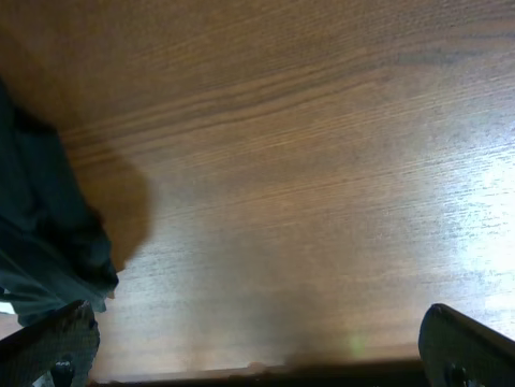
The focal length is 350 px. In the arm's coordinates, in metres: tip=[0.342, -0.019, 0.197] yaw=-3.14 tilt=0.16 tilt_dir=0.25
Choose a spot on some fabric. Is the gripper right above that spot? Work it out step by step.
Fabric: pixel (10, 227)
Spot straight below the gripper: (301, 120)
Gap right in the picture ≈ -0.254 m
Gap up in the picture ≈ -0.097 m
Picture right, in the arm's axes = (cos(yaw), sin(yaw)) = (cos(-3.14), sin(-3.14)) = (-1.000, -0.002)
Picture up, in the arm's axes = (-sin(yaw), cos(yaw)) = (0.002, -1.000)
Move = gap right · picture right + gap up · picture up = -0.254 · (-1.000, -0.002) + (-0.097) · (0.002, -1.000) = (0.254, 0.098) m
Target = tip + move = (0.342, -0.019) + (0.254, 0.098) = (0.596, 0.079) m
Length of the move = √(0.254² + 0.098²) = 0.272 m
Lined up (within 0.02 m)? 0.272 ≥ 0.02, so no
